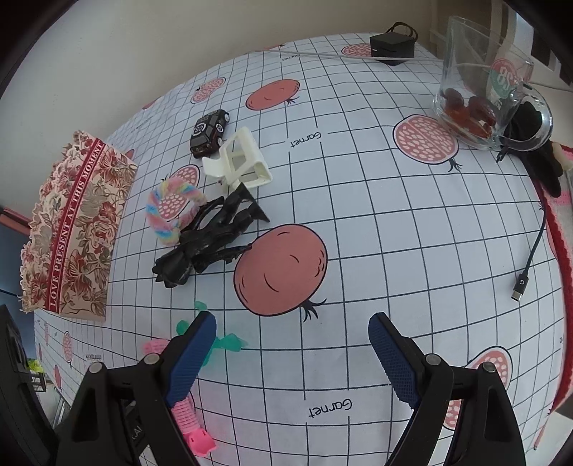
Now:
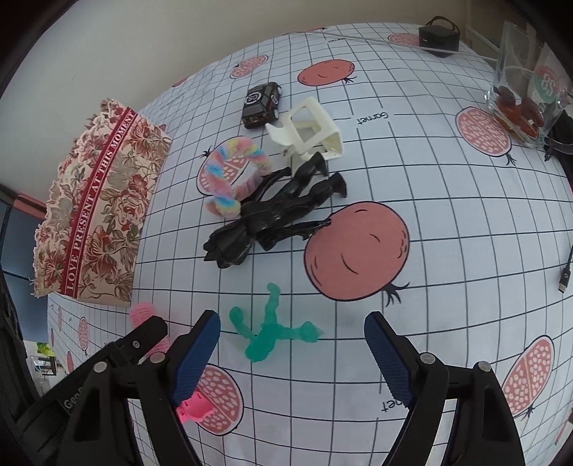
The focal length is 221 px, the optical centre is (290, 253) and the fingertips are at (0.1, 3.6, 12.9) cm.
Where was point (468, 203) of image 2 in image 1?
[395, 217]
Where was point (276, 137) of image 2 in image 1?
[209, 170]
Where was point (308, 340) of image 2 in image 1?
[232, 350]
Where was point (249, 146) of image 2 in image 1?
[180, 185]
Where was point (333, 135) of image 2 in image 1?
[257, 165]
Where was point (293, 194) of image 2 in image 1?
[222, 222]
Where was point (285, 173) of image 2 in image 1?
[219, 202]
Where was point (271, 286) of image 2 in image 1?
[198, 304]
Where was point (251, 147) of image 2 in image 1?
[182, 185]
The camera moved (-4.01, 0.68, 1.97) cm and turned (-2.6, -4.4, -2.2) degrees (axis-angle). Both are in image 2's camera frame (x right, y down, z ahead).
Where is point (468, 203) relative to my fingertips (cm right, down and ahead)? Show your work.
In image 1: (395, 217)
Lens distortion: too large to triangulate
Depth by eye ~ 11.7 cm
Right of the camera ~ 12.8 cm
Down from the camera ~ -3.6 cm
From the fingertips = (right, down, depth) - fingertips = (12.8, -3.6, 11.7) - (0.1, 3.6, 12.9) = (12.7, -7.2, -1.2) cm
Would the fingertips close on that exact spot? no
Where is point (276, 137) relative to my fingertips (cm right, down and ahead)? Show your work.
In image 1: (209, 170)
Lens distortion: too large to triangulate
Depth by eye ~ 14.4 cm
Right of the camera ~ -1.0 cm
Down from the camera ~ -8.4 cm
From the fingertips = (right, down, depth) - fingertips = (-1.0, -8.4, 14.4) - (0.1, 3.6, 12.9) = (-1.1, -12.0, 1.5) cm
Would the fingertips close on that exact spot? no
